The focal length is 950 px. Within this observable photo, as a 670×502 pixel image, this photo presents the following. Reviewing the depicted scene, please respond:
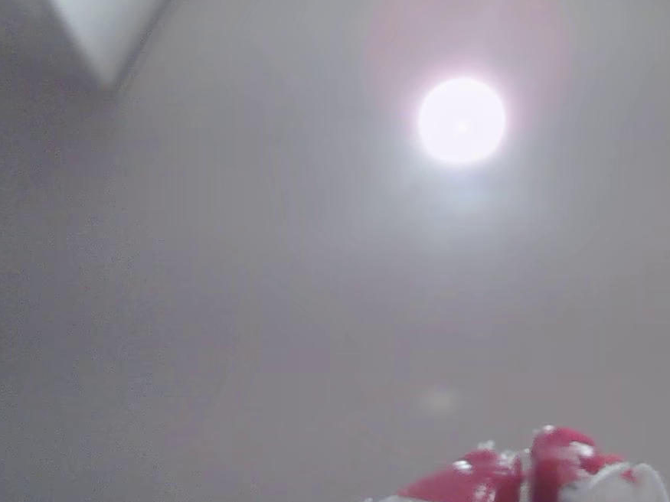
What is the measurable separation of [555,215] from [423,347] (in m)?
0.085

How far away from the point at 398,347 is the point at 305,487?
75mm

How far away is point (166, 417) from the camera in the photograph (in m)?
0.412

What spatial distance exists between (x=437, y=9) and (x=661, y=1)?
11.4 cm

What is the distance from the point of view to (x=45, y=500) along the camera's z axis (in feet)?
1.338

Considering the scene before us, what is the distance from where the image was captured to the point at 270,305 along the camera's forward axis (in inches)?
16.46

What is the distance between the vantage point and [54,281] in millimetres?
422

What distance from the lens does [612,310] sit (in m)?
0.415

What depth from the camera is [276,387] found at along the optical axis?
0.413 meters

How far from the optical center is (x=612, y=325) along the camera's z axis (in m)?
0.413

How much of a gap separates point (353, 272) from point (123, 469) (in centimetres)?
13.9

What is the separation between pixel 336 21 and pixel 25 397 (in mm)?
230

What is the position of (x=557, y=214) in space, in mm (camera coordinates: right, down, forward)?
(100, -17, 421)

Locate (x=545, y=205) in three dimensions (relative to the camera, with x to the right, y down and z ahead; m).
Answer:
(0.095, -0.021, 0.422)

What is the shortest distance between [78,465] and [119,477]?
0.021 metres

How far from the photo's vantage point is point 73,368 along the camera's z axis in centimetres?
41.6

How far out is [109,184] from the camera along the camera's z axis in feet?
1.400

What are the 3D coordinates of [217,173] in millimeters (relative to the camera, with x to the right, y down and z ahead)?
(-54, -35, 426)
